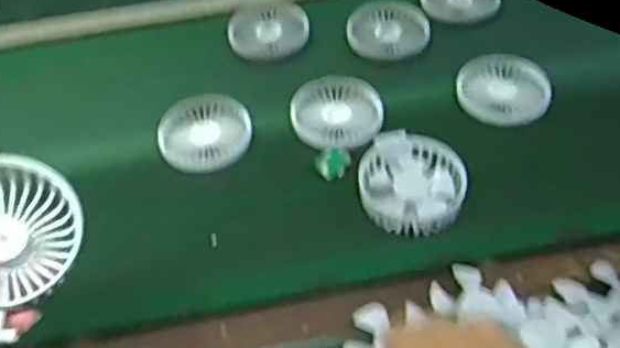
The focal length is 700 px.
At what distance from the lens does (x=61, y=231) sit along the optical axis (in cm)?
43.0

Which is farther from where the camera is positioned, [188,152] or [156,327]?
[188,152]

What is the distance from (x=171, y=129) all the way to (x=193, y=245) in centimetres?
14.7

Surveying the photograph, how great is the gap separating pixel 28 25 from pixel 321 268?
1.633ft

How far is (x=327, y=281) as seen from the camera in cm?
56.3

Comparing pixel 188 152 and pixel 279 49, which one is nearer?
pixel 188 152

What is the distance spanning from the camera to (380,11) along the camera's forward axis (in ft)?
2.643

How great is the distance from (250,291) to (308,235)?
7.5cm

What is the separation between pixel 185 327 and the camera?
54.4cm

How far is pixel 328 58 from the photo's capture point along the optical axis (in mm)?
778

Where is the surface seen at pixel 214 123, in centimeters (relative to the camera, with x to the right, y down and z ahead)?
(-9.4, -4.9, 69.1)

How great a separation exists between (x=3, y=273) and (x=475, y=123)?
0.458 metres

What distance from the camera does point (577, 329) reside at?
0.499 meters

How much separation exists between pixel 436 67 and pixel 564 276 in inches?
11.26

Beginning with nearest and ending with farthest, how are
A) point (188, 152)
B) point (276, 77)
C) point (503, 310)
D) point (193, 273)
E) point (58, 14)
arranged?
point (503, 310) → point (193, 273) → point (188, 152) → point (276, 77) → point (58, 14)

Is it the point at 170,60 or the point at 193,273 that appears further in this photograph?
the point at 170,60

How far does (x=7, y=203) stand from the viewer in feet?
1.402

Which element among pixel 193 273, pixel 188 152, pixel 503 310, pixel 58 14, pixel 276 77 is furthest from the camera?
pixel 58 14

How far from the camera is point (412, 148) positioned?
0.632 meters

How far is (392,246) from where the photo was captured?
586 mm

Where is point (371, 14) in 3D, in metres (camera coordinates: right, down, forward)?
(0.071, -0.182, 0.805)

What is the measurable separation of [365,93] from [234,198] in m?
0.178

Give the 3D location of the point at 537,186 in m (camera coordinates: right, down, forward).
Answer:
(0.204, 0.011, 0.630)
